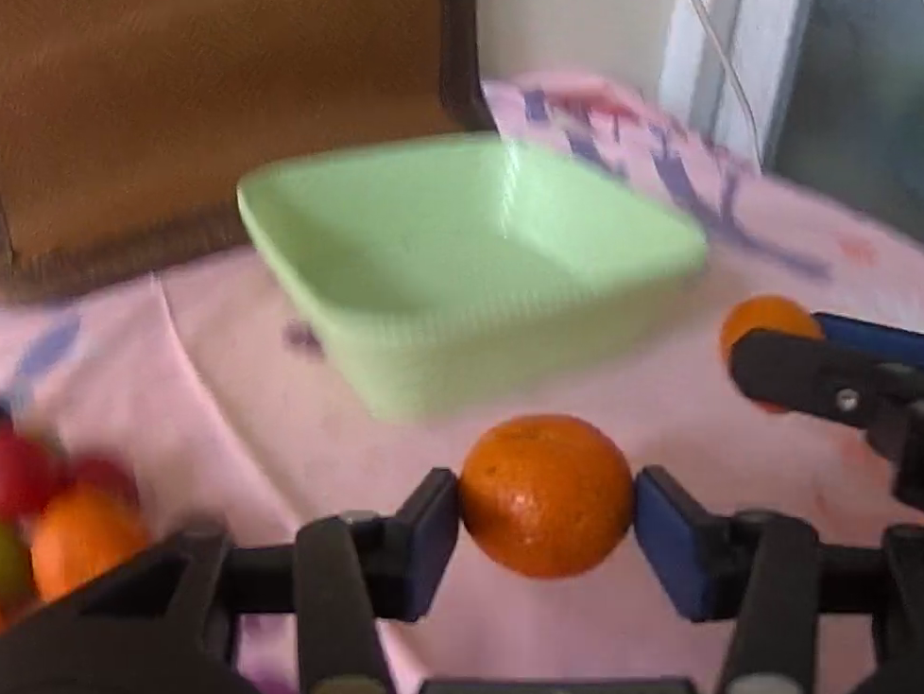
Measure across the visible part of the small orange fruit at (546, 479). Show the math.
True size ≈ 3.4 cm
Opposite edges: (546, 415), (546, 578)
Apparent size = 578 - 415 = 163 px
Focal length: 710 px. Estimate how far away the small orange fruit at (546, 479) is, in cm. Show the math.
Depth = focal length × true size / apparent size = 710 × 3.4 / 163 = 14.8 cm
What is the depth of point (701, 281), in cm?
38.1
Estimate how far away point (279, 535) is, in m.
0.201
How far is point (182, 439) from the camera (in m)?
0.231
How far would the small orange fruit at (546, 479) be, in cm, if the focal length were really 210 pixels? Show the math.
Depth = focal length × true size / apparent size = 210 × 3.4 / 163 = 4.4 cm
